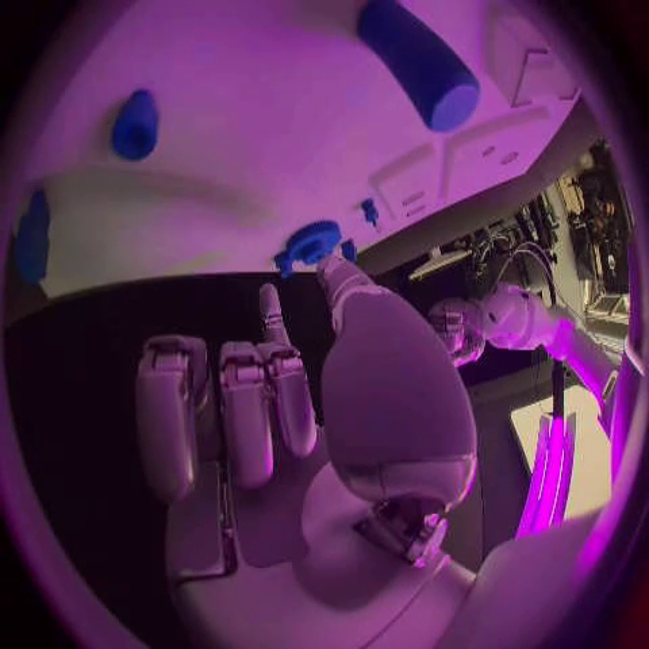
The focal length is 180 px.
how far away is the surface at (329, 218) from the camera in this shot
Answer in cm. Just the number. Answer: 16.1
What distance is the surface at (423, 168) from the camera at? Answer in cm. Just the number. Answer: 10.8
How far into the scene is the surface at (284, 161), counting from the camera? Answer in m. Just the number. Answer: 0.079
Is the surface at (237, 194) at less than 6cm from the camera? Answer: No.
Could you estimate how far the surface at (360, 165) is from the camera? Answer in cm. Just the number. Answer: 10.3
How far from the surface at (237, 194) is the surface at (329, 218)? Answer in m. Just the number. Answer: 0.094
